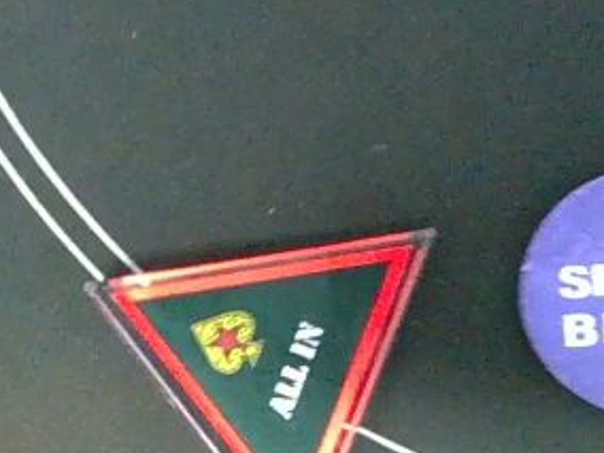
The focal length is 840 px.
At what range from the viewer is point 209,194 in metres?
0.172

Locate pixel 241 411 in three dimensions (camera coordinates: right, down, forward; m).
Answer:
(-0.012, 0.038, 0.168)

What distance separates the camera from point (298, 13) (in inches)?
6.77

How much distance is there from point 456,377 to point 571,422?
23 mm

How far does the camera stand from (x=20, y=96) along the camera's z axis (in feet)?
0.585

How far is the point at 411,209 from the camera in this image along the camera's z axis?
167mm

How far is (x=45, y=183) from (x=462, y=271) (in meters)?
0.089

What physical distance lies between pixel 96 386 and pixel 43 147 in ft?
0.170

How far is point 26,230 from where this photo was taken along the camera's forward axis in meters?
0.176

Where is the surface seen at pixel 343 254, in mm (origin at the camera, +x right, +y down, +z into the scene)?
(8, 6, 168)

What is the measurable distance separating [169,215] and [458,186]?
2.32 inches

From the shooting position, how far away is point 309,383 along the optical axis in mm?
167

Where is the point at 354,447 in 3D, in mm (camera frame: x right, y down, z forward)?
(10, 44, 165)

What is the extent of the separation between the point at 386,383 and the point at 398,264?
0.078ft

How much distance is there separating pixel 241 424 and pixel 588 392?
0.068 m

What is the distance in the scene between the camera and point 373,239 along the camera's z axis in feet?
0.548

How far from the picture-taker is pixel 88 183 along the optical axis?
0.575ft

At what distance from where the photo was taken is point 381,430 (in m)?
0.165
